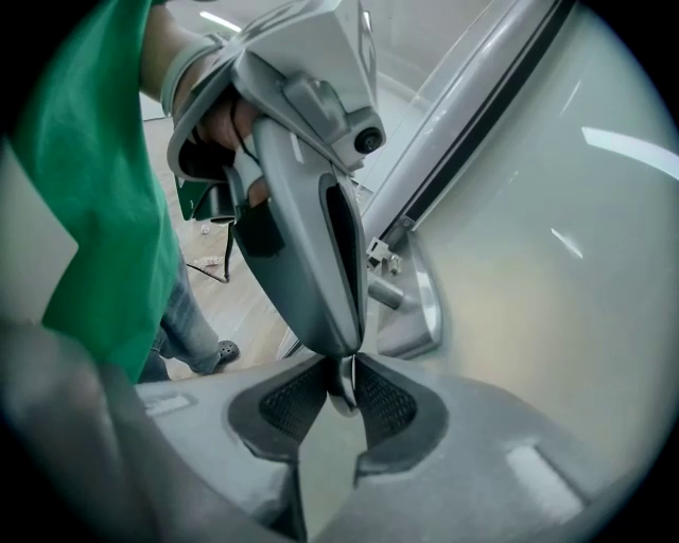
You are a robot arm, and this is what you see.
Question: closer one? the handle at (x=418, y=308) / the spot at pixel (x=437, y=204)
Answer: handle at (x=418, y=308)

Question: Please compare the spot at pixel (x=402, y=265) and the spot at pixel (x=324, y=332) and say which is nearer to the camera.
Answer: spot at pixel (x=324, y=332)

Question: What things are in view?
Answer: Gripper jaws, handheld device, person, cable, shoe, glossy surface

Question: How far off is the spot at pixel (x=285, y=261) from the spot at pixel (x=324, y=332)? Use millimeters.
Answer: 43

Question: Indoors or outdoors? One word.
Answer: Indoors

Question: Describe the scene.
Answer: A fisheye view looks over the black-padded jaws of a gripper, which meet around a small shiny metal piece. Beyond it, someone in a green top holds a similar grey and white handheld device with a camera lens on it. A pale, glossy curved surface fills the right side, and a light floor shows in the background.

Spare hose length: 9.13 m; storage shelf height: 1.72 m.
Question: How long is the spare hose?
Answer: The spare hose is 9.13 m long.

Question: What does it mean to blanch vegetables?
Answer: Boil briefly, then cool in ice water

Question: is the spot at pixel (x=334, y=296) closer than 200 mm to the camera
Return a boolean.
Answer: true

